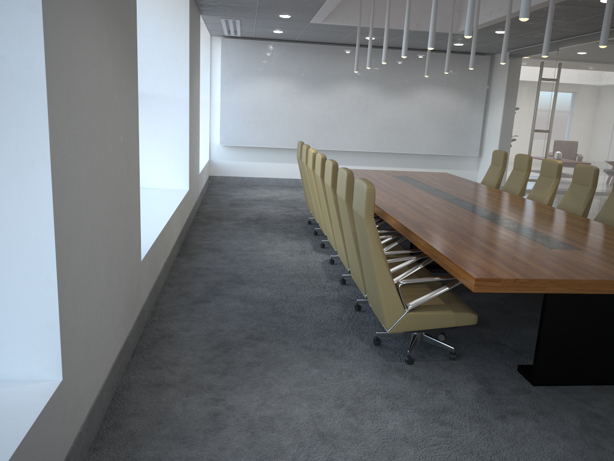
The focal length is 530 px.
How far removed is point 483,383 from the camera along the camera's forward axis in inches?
155

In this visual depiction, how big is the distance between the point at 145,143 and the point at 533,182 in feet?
26.1

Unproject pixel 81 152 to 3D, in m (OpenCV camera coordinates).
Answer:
(-1.16, -0.40, 2.74)

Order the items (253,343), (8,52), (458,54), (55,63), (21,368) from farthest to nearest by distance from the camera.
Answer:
(458,54), (253,343), (21,368), (55,63), (8,52)

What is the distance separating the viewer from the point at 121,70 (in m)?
3.58

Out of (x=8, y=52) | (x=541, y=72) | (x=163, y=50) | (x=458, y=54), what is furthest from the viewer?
(x=458, y=54)

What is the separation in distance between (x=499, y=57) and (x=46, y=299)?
1294cm

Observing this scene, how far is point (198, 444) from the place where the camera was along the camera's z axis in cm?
307

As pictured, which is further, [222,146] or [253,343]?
[222,146]

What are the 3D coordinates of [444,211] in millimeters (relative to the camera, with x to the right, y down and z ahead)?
(1520, -209, 5873)

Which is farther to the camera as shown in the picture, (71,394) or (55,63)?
(71,394)

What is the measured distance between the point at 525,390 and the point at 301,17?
7.62 m

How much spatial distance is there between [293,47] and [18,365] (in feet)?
37.1

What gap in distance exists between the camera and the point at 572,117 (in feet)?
32.9

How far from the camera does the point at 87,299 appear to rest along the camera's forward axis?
2.91 m

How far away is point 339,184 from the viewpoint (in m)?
4.99

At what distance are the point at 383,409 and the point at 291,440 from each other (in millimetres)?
709

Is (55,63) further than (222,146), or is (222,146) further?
(222,146)

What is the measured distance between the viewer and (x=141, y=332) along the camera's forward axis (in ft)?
14.7

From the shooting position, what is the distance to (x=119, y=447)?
3.00 metres

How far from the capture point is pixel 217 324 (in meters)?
4.76

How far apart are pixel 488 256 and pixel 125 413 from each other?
2789 millimetres

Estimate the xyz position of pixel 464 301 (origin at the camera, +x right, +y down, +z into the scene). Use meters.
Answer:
(1.70, 0.76, 5.71)
